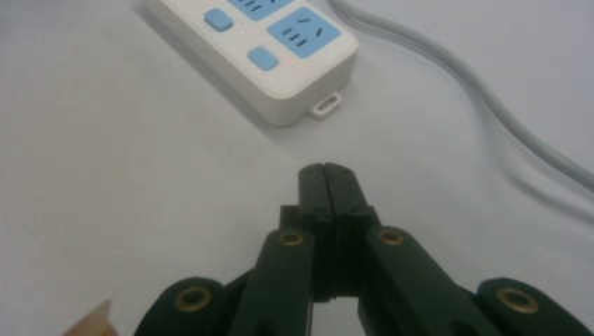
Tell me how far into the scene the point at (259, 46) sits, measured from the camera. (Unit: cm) About 17.8 centimetres
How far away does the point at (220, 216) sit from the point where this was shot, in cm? About 16.2 centimetres
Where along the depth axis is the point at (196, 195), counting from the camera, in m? About 0.167 metres
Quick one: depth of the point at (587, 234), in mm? About 166 millimetres
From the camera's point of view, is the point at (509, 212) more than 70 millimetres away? Yes
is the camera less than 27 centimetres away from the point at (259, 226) Yes
